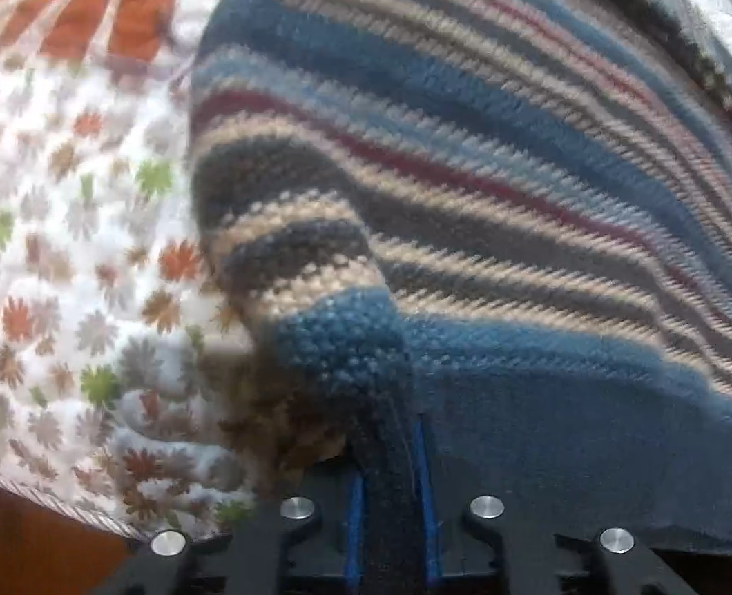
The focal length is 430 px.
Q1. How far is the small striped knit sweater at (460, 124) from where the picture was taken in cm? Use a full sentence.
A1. From the lens, the small striped knit sweater at (460, 124) is about 15.3 cm away.

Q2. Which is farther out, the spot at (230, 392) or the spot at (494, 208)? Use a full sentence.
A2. From the camera's viewpoint, the farther of the spot at (230, 392) and the spot at (494, 208) is the spot at (494, 208).

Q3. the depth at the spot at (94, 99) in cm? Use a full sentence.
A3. The range from the camera to the spot at (94, 99) is 12.0 cm.

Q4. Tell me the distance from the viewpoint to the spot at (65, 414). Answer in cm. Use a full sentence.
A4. From the viewpoint of this photo, the spot at (65, 414) is 11.3 cm away.

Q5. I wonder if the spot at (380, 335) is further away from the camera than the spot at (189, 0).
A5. No.

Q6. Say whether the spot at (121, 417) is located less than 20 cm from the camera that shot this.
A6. Yes.

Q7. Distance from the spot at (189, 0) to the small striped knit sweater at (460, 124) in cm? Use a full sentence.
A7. The distance from the small striped knit sweater at (460, 124) to the spot at (189, 0) is 12.2 cm.

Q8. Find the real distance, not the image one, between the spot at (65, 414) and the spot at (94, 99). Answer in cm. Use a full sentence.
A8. Going straight from the spot at (65, 414) to the spot at (94, 99) covers 11.1 cm.

